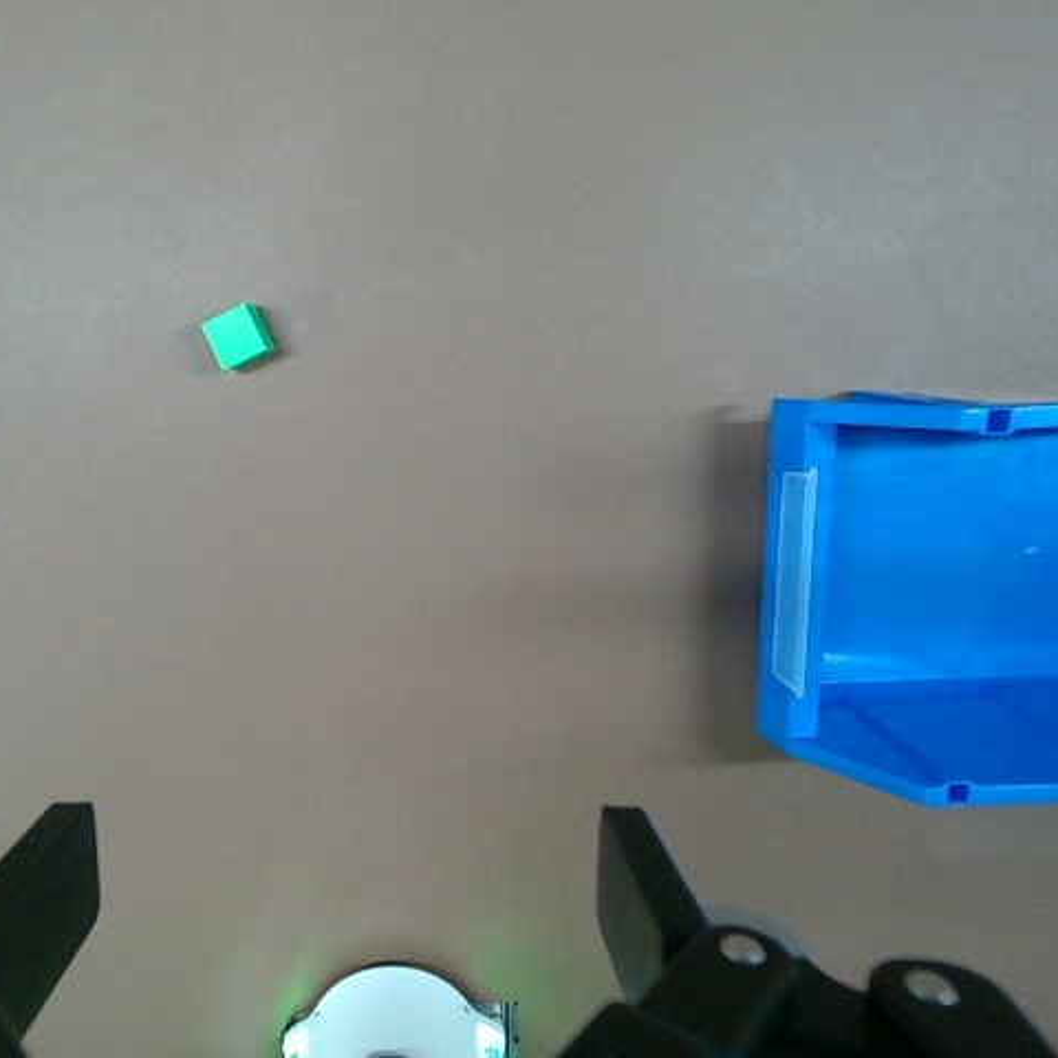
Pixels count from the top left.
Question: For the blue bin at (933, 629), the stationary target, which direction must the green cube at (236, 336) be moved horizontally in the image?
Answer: Right

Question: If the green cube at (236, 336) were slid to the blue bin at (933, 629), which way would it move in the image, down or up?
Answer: Down

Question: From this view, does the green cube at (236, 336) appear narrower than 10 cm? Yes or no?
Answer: Yes

